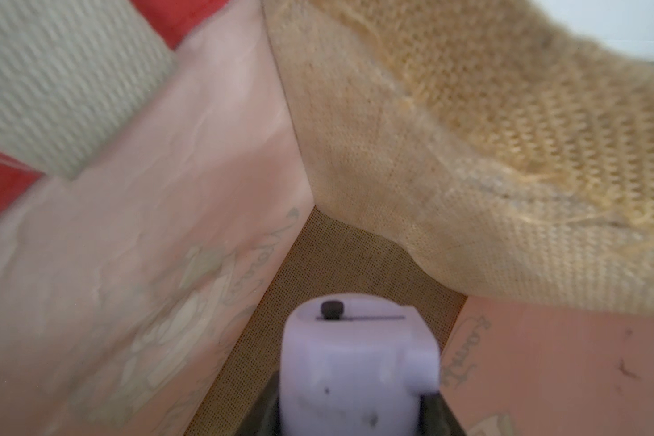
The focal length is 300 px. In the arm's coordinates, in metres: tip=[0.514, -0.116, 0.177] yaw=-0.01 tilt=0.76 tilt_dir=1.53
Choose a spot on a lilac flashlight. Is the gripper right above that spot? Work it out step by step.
Lilac flashlight: pixel (355, 357)
Spot straight below the gripper: (350, 380)
Error right in the image ≈ 0.001 m
Error up in the image ≈ 0.010 m
Image right, in the arm's axes = (cos(yaw), sin(yaw)) = (cos(-0.01), sin(-0.01)) = (1.000, -0.010)
Image up, in the arm's axes = (-sin(yaw), cos(yaw)) = (0.010, 1.000)
Move = error right × image right + error up × image up = 0.001 × (1.000, -0.010) + 0.010 × (0.010, 1.000) = (0.001, 0.010) m
New position = tip + move = (0.514, -0.116) + (0.001, 0.010) = (0.515, -0.106) m
Distance to move = √(0.001² + 0.010²) = 0.010 m
Lined up (within 0.02 m)? 0.010 < 0.02, so yes
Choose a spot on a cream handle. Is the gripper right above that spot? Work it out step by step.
Cream handle: pixel (31, 74)
Spot straight below the gripper: (350, 380)
Error right in the image ≈ -0.063 m
Error up in the image ≈ 0.062 m
Image right, in the arm's axes = (cos(yaw), sin(yaw)) = (cos(-0.01), sin(-0.01)) = (1.000, -0.010)
Image up, in the arm's axes = (-sin(yaw), cos(yaw)) = (0.010, 1.000)
Move = error right × image right + error up × image up = -0.063 × (1.000, -0.010) + 0.062 × (0.010, 1.000) = (-0.062, 0.063) m
New position = tip + move = (0.514, -0.116) + (-0.062, 0.063) = (0.452, -0.053) m
Distance to move = √((-0.062)² + 0.063²) = 0.088 m
Lined up (within 0.02 m)? 0.088 ≥ 0.02, so no
